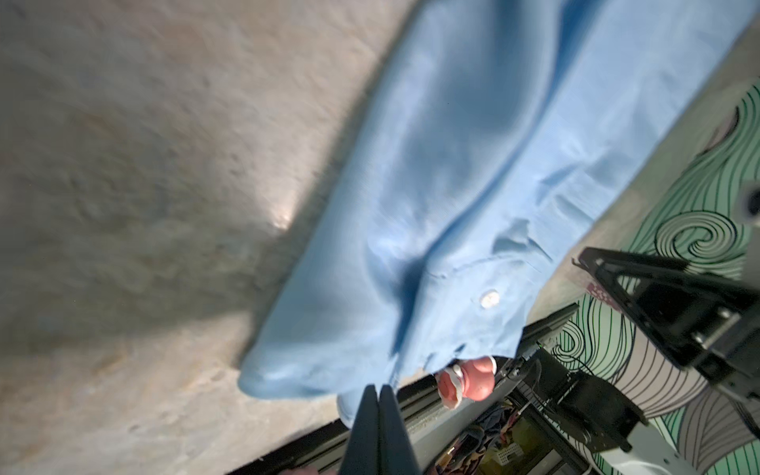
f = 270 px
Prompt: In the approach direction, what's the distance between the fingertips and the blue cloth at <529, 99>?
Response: 0.6in

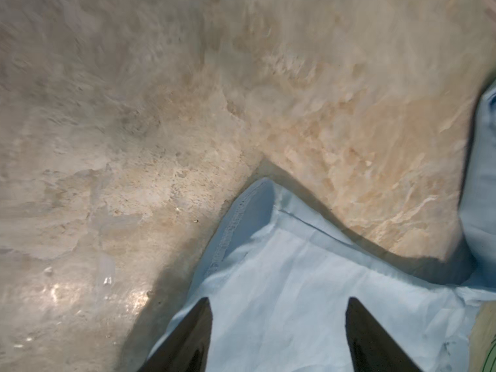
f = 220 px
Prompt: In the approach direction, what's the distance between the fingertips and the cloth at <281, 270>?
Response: 2.5in

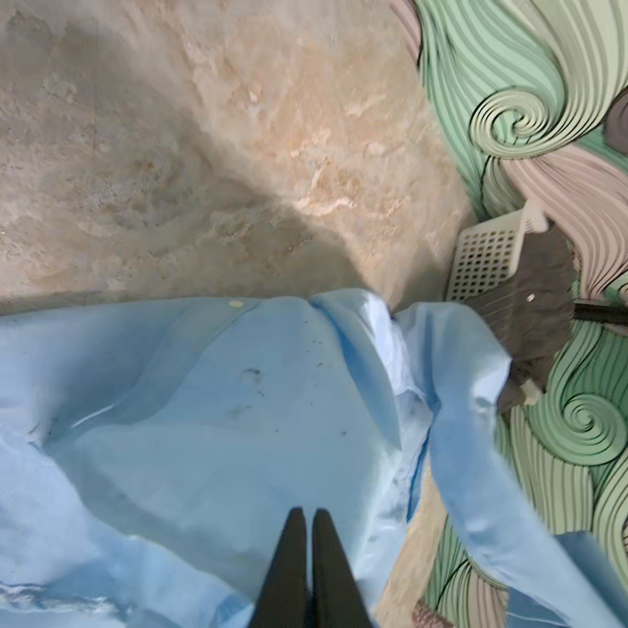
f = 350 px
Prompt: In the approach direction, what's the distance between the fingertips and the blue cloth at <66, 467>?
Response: 3.2in

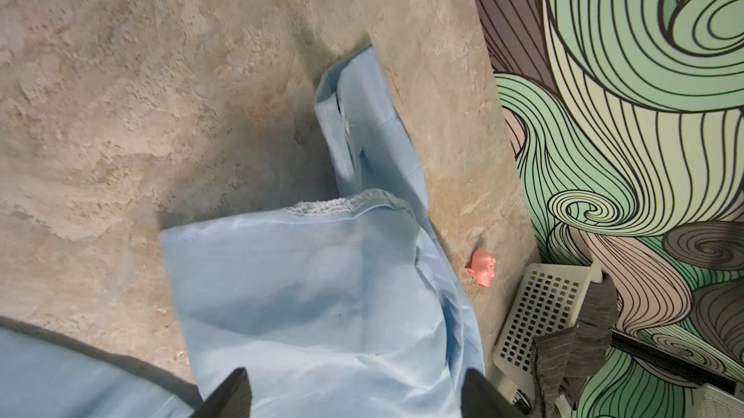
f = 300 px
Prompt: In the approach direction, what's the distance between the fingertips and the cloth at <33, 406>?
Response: 1.1in

